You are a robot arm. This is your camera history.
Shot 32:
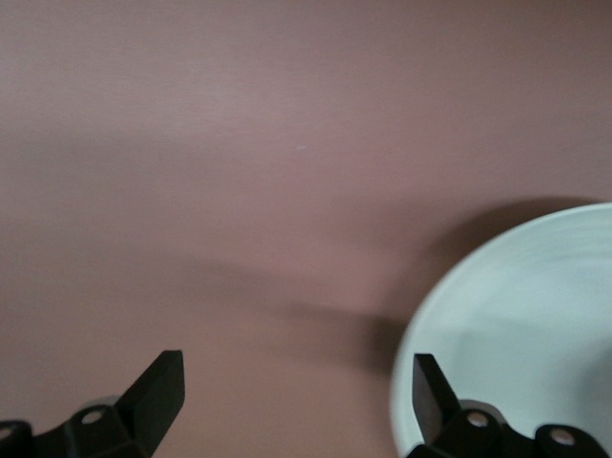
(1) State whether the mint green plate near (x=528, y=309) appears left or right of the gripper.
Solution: right
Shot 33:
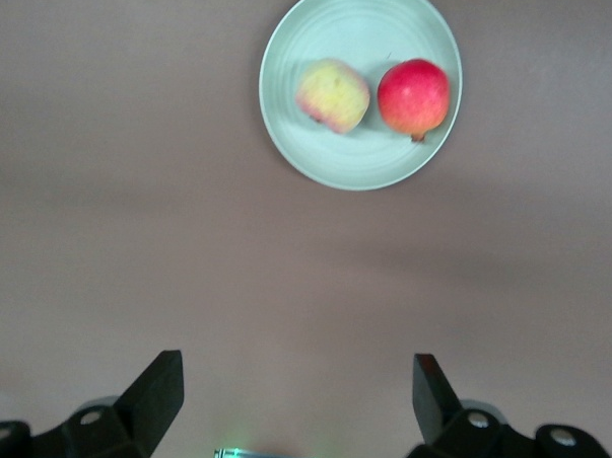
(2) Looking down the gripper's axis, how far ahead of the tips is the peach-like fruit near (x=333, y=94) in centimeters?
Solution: 26.6
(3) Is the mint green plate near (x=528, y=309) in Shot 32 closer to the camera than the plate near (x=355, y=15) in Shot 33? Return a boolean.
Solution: true
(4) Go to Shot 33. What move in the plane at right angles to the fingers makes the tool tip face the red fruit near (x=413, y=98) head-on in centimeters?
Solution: right 10.0, up 15.4
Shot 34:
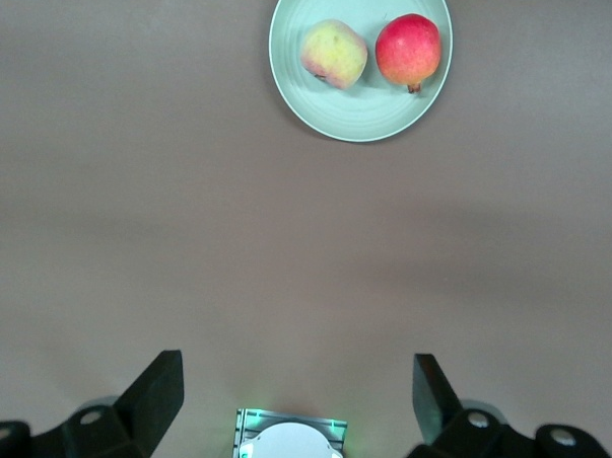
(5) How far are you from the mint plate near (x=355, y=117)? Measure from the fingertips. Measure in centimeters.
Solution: 41.5
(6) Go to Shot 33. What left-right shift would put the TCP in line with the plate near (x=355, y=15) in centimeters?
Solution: right 4.5
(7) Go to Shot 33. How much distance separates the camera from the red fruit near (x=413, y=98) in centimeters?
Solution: 39.7
